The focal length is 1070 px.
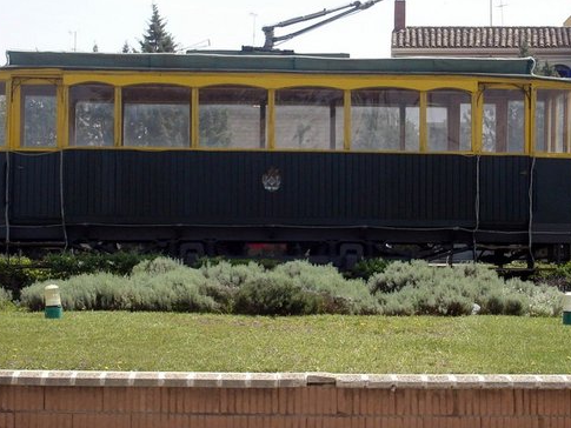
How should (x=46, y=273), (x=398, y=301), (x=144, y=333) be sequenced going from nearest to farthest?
1. (x=144, y=333)
2. (x=398, y=301)
3. (x=46, y=273)

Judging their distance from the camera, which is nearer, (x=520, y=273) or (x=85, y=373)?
(x=85, y=373)

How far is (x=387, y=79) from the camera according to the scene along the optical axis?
16957mm

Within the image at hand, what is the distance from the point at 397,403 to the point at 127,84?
9.63 metres

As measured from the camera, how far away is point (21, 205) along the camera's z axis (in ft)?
55.7

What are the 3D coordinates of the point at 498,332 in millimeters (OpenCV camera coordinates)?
(2262, 1255, 11476)

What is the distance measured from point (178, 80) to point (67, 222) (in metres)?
2.88

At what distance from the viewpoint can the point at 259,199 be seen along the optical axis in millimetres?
17044

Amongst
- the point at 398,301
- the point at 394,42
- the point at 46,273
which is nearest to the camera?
the point at 398,301

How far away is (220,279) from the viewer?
45.5 ft

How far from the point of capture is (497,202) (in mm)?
17260

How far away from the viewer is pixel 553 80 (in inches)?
679

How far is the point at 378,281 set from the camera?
14.5m

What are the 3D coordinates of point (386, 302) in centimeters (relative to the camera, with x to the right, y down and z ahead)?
(125, 110, 1335)

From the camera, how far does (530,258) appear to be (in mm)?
17582

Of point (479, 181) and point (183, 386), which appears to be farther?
point (479, 181)

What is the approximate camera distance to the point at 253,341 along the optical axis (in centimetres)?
1053

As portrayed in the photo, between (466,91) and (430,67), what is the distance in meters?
0.69

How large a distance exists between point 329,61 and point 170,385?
935 cm

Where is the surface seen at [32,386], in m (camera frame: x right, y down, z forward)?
(-2.00, 1.36, 8.49)

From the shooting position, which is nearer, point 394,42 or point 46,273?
point 46,273

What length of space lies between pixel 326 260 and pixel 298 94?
2.71m

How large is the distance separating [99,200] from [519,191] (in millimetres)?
6729
